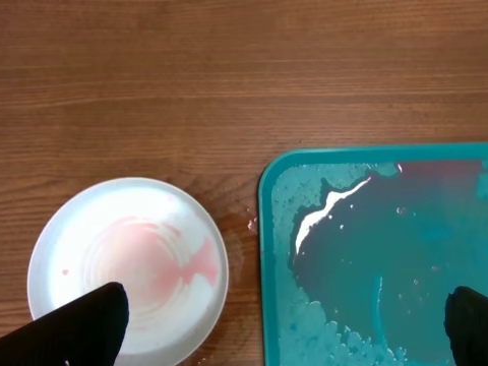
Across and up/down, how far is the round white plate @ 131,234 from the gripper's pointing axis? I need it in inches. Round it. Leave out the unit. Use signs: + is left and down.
[6, 5]

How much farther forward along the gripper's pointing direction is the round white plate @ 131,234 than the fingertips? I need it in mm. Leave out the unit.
205

